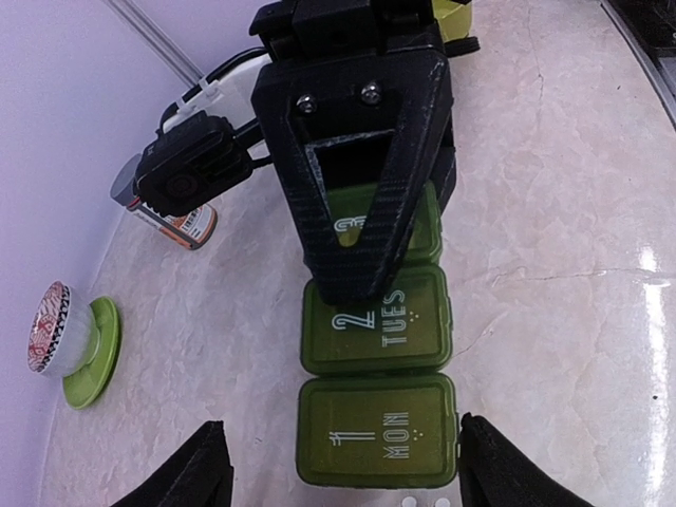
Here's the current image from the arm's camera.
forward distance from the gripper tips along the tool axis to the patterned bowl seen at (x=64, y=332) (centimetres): 20.0
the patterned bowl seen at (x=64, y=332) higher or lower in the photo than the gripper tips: higher
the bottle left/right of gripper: left
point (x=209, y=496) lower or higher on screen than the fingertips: lower
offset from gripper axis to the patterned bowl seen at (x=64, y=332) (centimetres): left: 30.7 and down: 13.7
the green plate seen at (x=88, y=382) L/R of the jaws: left
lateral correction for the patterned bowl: left
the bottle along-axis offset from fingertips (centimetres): 27.0
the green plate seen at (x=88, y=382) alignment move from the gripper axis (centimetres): left: 31.1 and down: 21.9
